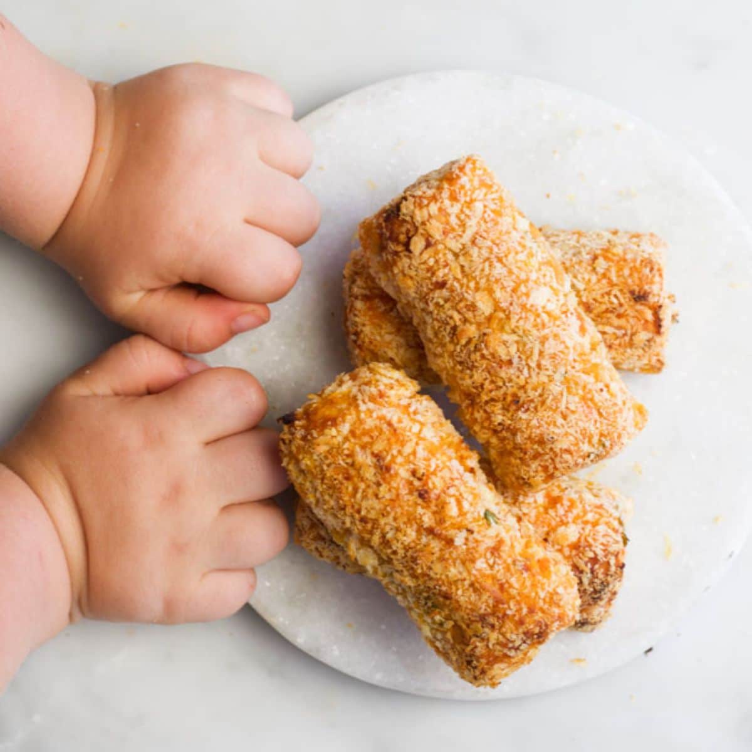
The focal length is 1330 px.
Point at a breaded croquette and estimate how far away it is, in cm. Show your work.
Location: (552, 523)
Endpoints: (294, 530), (626, 541)
Size in pixels = √((626 − 294)² + (541 − 530)²) = 332 px
True size ≈ 6.9 cm
Distance = focal length × true size / size in pixels = 1330 × 6.9 / 332 = 27.6 cm
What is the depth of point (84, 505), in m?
0.277
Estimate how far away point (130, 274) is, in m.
0.277
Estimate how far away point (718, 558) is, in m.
0.294
